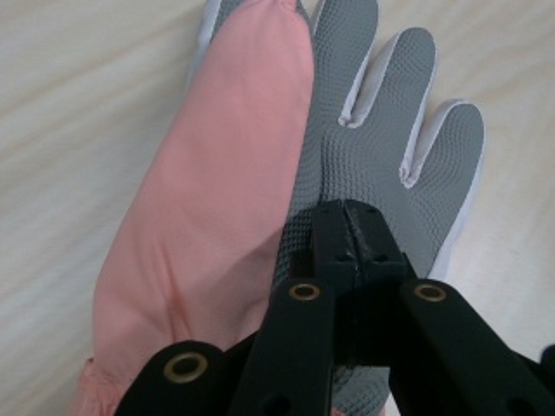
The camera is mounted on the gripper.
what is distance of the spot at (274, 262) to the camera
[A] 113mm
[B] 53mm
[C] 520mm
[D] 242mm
A
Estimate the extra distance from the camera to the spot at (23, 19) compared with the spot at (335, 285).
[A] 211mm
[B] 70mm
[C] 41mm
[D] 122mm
B
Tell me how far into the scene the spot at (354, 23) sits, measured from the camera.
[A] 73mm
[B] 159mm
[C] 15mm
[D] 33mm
B
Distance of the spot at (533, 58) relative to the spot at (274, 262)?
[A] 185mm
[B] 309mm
A
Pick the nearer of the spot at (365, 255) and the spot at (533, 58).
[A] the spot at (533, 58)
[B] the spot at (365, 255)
B
